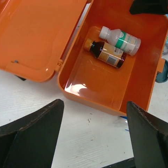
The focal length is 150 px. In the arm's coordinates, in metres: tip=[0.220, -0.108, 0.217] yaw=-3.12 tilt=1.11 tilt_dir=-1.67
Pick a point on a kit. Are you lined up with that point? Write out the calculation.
Kit: pixel (106, 88)
Spot straight below the gripper: (76, 112)
Gap right in the picture ≈ 0.068 m
Gap up in the picture ≈ 0.060 m
Picture right, in the arm's axes = (cos(yaw), sin(yaw)) = (cos(-3.12), sin(-3.12)) = (-1.000, -0.022)
Picture up, in the arm's axes = (-sin(yaw), cos(yaw)) = (0.022, -1.000)
Move = gap right × picture right + gap up × picture up = 0.068 × (-1.000, -0.022) + 0.060 × (0.022, -1.000) = (-0.067, -0.061) m
New position = tip + move = (0.220, -0.108) + (-0.067, -0.061) = (0.153, -0.169) m
Distance to move = √((-0.067)² + (-0.061)²) = 0.091 m
Lined up (within 0.02 m)? 0.091 ≥ 0.02, so no
